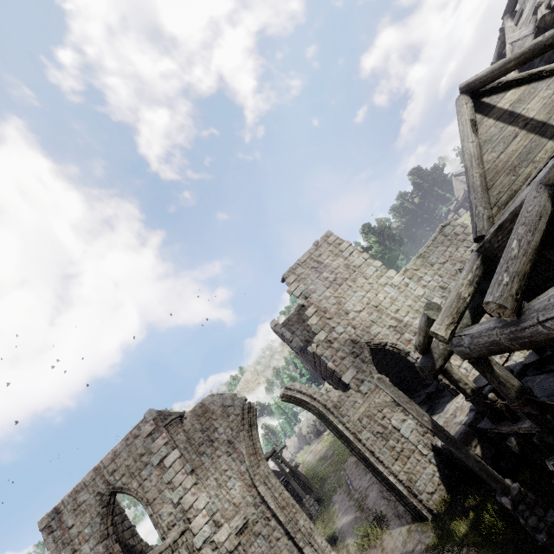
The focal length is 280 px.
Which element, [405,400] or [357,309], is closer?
[405,400]

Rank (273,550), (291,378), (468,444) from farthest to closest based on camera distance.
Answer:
(291,378), (273,550), (468,444)

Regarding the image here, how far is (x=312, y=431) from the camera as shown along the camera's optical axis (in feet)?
176

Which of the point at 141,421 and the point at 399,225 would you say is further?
the point at 399,225

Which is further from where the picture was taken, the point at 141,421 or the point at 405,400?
the point at 141,421

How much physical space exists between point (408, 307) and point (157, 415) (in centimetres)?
1288

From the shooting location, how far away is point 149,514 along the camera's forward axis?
1093 centimetres

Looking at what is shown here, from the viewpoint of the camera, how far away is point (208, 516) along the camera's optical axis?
10.6 meters

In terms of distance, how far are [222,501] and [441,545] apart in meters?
7.61

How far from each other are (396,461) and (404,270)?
30.6 feet

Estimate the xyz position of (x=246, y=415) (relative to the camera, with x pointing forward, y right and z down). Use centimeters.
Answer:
(1233, -137, 618)

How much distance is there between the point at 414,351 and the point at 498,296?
968cm

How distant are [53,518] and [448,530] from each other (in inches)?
595

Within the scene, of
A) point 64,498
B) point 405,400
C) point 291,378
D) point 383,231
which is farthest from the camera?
point 291,378

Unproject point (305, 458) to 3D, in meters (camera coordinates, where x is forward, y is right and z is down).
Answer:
(40.97, 4.29, 26.82)

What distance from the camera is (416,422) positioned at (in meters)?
11.3

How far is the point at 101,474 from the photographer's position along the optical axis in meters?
11.9

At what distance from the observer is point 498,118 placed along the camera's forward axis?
828 centimetres

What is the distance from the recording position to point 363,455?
439 inches

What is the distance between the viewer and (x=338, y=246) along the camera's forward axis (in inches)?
624

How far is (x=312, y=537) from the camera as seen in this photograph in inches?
402

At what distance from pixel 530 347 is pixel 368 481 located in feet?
54.7

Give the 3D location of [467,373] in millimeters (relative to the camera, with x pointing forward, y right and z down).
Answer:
(11812, 8140, 4116)
